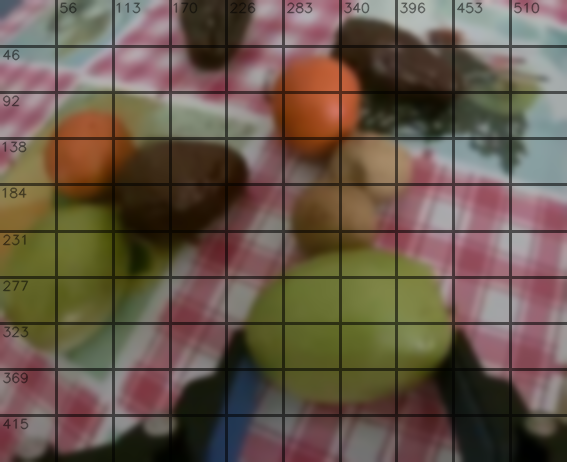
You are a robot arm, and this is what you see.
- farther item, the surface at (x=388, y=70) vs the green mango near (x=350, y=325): the surface at (x=388, y=70)
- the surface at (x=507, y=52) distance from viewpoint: 182 millimeters
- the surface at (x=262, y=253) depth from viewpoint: 144 millimeters
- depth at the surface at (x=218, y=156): 140 millimeters
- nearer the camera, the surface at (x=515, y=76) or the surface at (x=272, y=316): the surface at (x=272, y=316)
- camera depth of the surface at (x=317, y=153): 149 millimeters
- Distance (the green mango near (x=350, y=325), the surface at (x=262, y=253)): 56 millimeters
